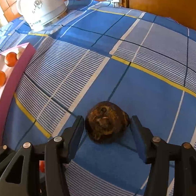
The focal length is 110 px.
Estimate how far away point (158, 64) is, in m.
0.161
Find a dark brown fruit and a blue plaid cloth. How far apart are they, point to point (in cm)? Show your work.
Dark brown fruit: pixel (106, 123), depth ≈ 10.7 cm
Blue plaid cloth: pixel (144, 75), depth ≈ 15.5 cm
Gap across the image ≈ 7.9 cm
Depth gap = 15.5 - 10.7 = 4.8 cm
Straight-line distance = √(gap across the image² + depth gap²) = √(7.9² + 4.8²) = 9.2 cm
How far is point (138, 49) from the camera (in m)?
0.178
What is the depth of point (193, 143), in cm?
10.0
